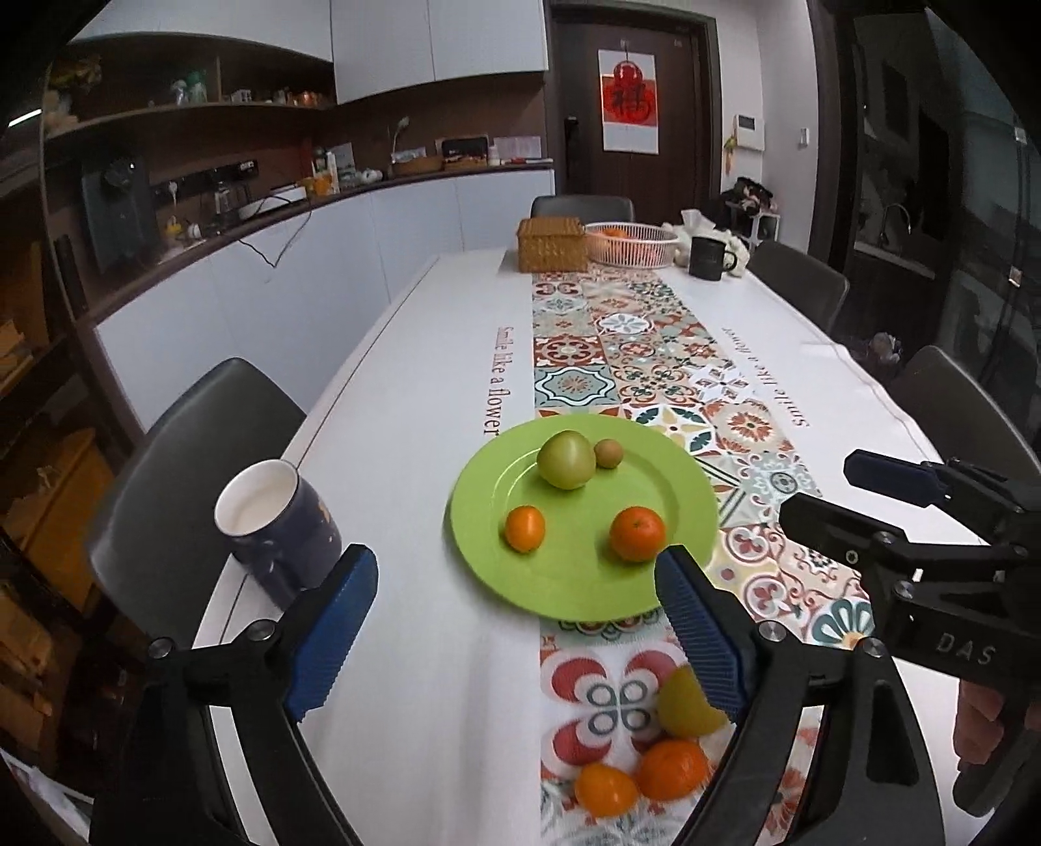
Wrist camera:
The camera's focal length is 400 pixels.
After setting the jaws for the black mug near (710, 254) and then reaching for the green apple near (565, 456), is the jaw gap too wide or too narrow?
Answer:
too wide
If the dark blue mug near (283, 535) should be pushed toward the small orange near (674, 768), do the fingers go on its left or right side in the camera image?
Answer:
left
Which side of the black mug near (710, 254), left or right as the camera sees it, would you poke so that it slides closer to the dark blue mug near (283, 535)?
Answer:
right
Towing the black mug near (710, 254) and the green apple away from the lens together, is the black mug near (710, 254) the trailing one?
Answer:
no
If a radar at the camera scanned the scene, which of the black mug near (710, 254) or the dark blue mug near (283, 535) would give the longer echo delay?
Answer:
the black mug
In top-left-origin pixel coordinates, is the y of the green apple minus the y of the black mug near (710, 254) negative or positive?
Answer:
positive
